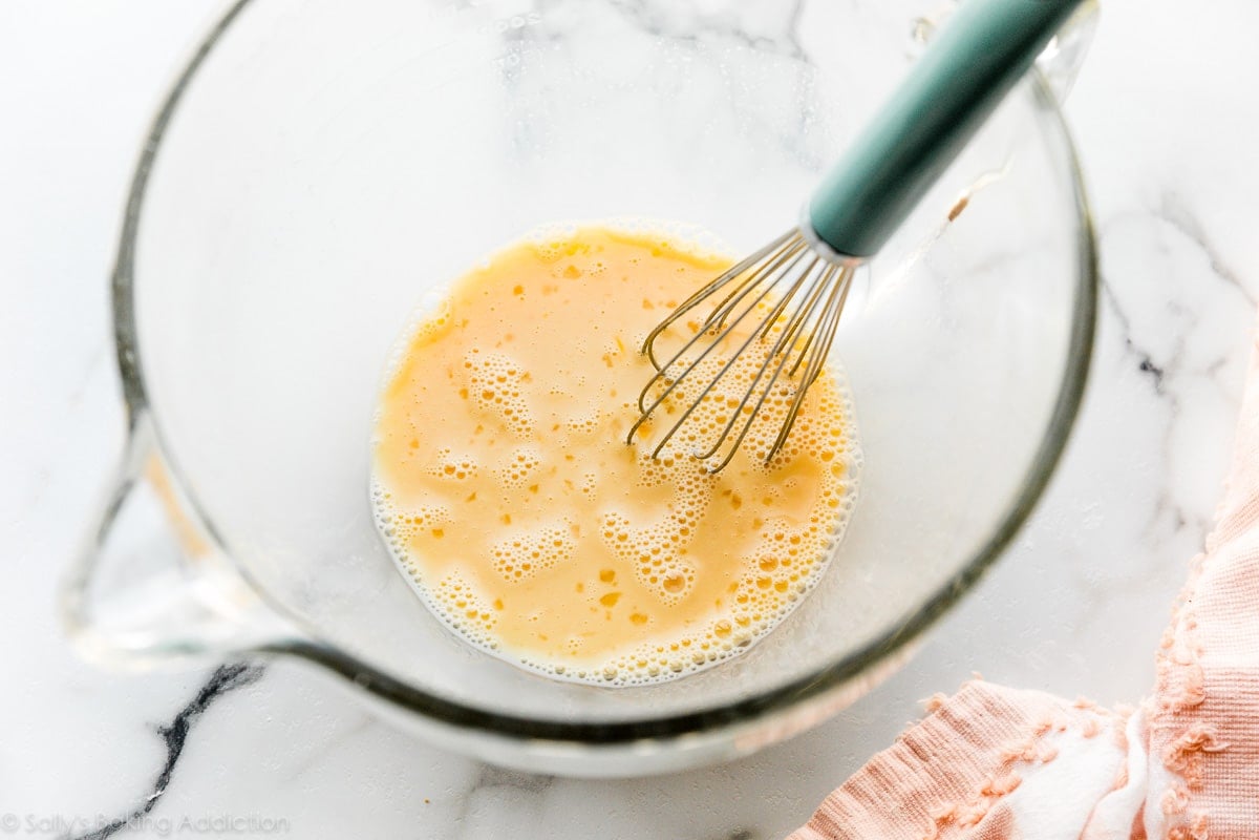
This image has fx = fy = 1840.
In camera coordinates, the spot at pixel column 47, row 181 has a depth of 52.0 cm.
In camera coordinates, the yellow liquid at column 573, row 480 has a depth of 48.5 cm.
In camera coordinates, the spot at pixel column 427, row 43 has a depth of 48.0 cm.
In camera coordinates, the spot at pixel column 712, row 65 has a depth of 49.4 cm.
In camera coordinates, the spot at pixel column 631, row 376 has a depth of 50.0 cm.
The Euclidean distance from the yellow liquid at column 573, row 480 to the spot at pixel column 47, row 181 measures 17.5 cm.
